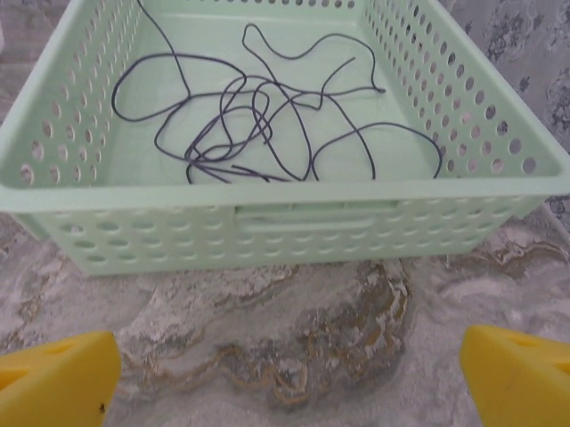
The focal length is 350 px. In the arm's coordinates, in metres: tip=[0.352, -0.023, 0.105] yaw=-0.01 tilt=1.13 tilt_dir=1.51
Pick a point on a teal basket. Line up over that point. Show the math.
Teal basket: pixel (208, 229)
Going straight down, the gripper lands at: (272, 409)
Gap right in the image ≈ -0.033 m
Gap up in the image ≈ 0.062 m
Image right, in the arm's axes = (cos(yaw), sin(yaw)) = (cos(-0.01), sin(-0.01)) = (1.000, -0.010)
Image up, in the arm's axes = (-sin(yaw), cos(yaw)) = (0.010, 1.000)
Move = gap right × image right + gap up × image up = -0.033 × (1.000, -0.010) + 0.062 × (0.010, 1.000) = (-0.032, 0.062) m
Target = tip + move = (0.352, -0.023) + (-0.032, 0.062) = (0.320, 0.039) m
Distance to move = √((-0.032)² + 0.062²) = 0.070 m
Lined up to begin with (within 0.02 m)? 0.070 ≥ 0.02, so no
